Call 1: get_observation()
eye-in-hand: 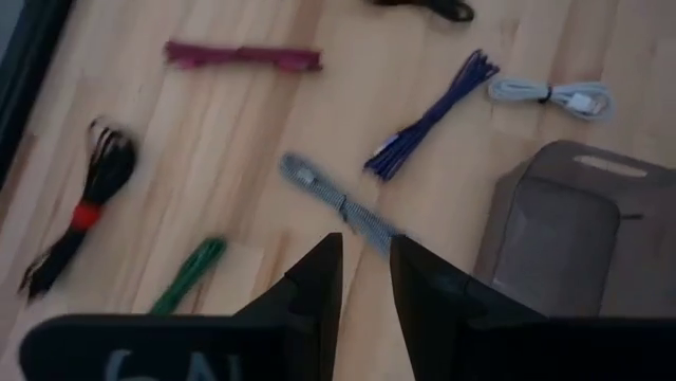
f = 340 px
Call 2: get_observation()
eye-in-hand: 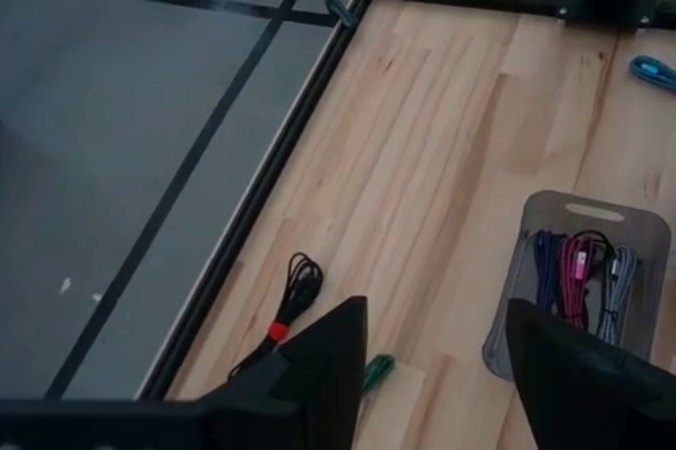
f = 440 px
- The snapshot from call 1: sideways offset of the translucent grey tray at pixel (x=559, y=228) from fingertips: 20.7 cm right
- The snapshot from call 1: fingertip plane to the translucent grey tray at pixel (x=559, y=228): 21.0 cm
